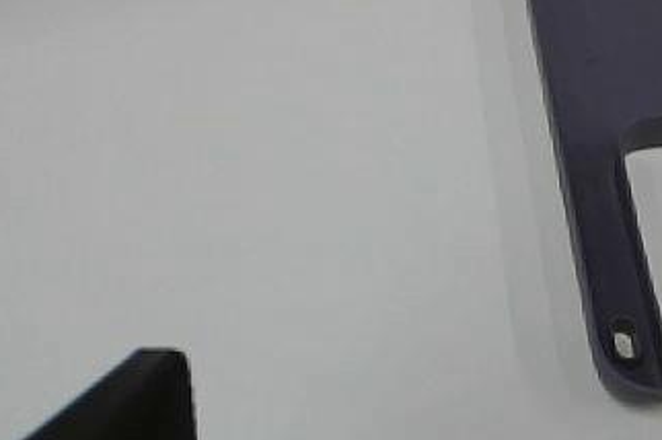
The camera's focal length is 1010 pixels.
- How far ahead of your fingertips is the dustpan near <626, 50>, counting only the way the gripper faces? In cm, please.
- 40.4 centimeters.
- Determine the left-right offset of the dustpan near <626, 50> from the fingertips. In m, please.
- Right 0.088 meters.
